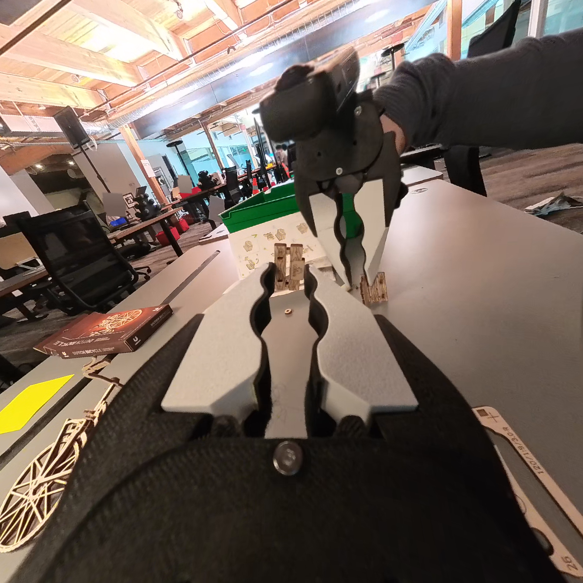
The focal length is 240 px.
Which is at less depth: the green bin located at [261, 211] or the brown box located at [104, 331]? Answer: the brown box
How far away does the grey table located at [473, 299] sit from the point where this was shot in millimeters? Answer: 229 millimetres
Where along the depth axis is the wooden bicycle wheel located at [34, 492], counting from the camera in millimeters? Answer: 182 millimetres
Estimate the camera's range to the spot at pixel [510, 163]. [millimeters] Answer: 2893 millimetres
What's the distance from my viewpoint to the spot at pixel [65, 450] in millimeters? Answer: 194 millimetres
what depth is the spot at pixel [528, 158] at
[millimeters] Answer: 2860 millimetres
